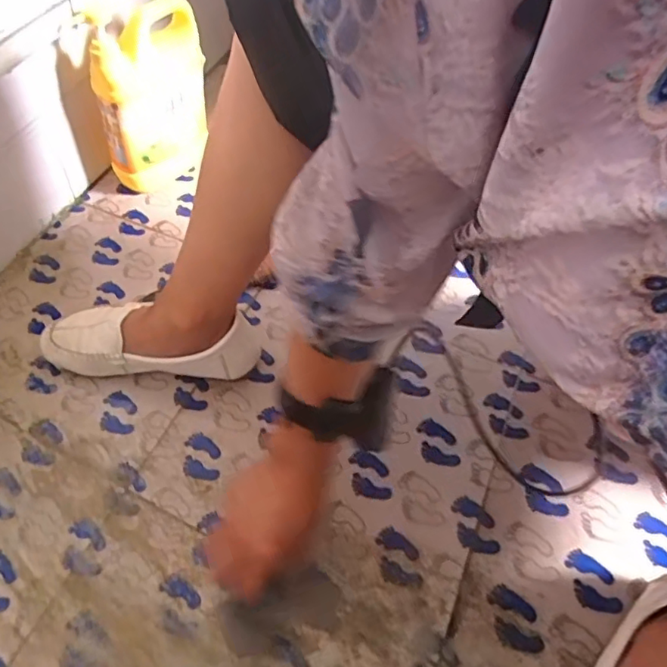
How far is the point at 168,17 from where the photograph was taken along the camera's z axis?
0.634 meters

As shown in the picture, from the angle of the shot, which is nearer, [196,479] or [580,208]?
[580,208]

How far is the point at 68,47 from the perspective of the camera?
591 mm

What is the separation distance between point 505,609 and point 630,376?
1.149ft

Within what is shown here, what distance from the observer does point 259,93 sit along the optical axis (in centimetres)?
42.1

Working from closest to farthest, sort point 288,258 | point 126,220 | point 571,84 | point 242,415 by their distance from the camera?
1. point 571,84
2. point 288,258
3. point 242,415
4. point 126,220

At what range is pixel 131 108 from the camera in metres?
0.632

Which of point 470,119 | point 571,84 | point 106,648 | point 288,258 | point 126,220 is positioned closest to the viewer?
point 571,84

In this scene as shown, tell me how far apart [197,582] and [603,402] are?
14.78 inches

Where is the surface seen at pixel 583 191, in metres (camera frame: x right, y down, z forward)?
(0.081, -0.048, 0.203)

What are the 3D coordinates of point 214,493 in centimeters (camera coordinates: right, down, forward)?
(-11.6, 14.9, 53.7)

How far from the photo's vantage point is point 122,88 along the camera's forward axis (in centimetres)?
59.6

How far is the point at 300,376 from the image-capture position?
0.421 metres

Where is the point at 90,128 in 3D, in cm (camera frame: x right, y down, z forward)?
(-32.2, -27.0, 69.7)

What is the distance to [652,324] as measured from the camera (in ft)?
0.731

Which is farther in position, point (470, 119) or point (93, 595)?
point (93, 595)

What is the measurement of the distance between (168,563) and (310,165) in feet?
1.192

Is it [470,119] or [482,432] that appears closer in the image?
[470,119]

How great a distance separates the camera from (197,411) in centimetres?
58.0

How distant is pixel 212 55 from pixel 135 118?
12.35 inches

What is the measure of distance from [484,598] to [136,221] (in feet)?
1.868

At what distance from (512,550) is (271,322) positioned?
322 millimetres

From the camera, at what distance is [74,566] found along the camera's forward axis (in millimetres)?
484
